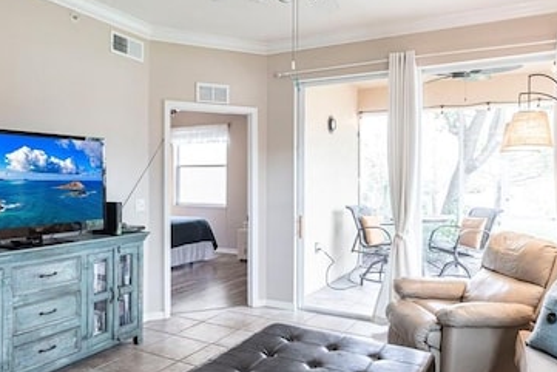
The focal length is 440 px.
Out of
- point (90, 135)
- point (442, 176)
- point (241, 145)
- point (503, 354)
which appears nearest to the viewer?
point (503, 354)

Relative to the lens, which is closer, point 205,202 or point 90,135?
point 90,135

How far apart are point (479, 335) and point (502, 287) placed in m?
0.54

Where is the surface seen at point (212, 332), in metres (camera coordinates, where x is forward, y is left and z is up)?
(4.04, 0.62, -1.36)

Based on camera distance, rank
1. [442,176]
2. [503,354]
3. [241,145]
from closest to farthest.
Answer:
[503,354]
[442,176]
[241,145]

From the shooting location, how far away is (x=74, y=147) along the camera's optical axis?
3360 mm

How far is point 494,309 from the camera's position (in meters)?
2.79

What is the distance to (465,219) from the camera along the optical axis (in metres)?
5.43

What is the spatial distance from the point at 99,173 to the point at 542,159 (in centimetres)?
504

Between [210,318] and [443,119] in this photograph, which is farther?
[443,119]

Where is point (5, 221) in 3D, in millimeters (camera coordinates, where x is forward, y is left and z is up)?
(2900, 1840, -239)

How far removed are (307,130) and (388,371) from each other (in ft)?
11.3

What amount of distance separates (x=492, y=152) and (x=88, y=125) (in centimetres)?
489

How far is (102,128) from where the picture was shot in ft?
12.8

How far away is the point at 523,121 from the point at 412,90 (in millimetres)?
1268

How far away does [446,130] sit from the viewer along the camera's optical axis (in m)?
6.09

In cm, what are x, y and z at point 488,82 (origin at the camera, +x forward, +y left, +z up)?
(589, -276, 137)

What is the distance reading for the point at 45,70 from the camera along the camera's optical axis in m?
3.44

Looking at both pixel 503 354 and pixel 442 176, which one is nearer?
pixel 503 354

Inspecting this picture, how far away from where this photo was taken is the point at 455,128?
6.04 meters

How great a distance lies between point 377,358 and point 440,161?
171 inches

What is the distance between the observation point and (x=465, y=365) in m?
2.78

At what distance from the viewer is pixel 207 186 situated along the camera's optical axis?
28.2 ft
